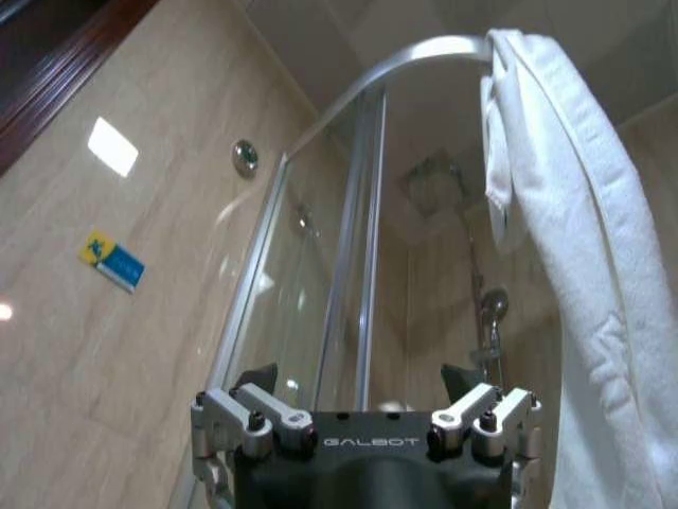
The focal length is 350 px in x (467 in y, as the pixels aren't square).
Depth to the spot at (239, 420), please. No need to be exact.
It's about 13 cm away.
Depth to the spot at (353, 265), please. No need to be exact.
It's about 72 cm away.
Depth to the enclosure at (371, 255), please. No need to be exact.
It's about 72 cm away.
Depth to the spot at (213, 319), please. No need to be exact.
It's about 92 cm away.
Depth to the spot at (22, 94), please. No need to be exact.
It's about 72 cm away.
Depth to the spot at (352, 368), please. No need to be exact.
It's about 61 cm away.
